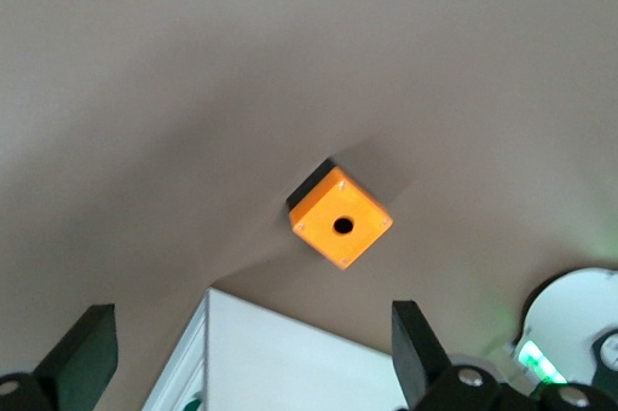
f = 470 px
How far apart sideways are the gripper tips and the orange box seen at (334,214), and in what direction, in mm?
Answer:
63 mm to the right to line up with the orange box seen at (334,214).
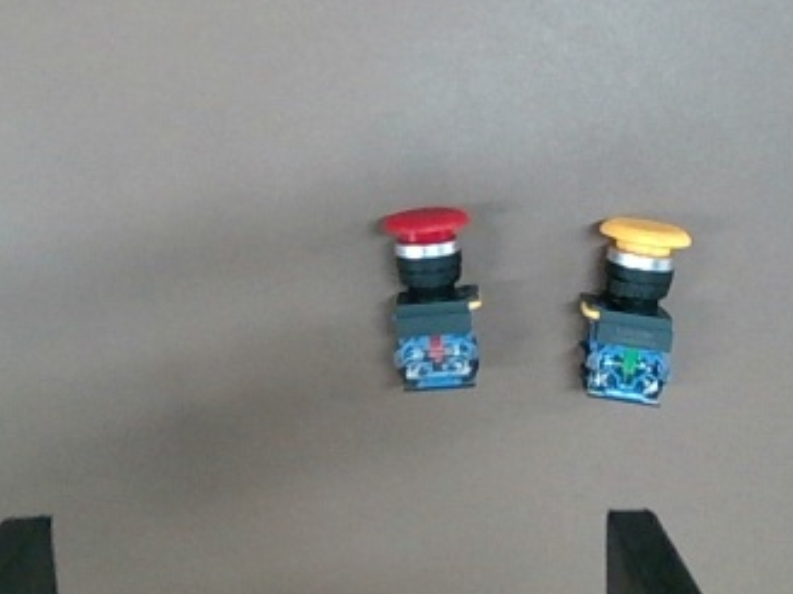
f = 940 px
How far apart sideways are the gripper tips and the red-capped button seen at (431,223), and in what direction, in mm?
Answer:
30 mm to the right to line up with the red-capped button seen at (431,223).
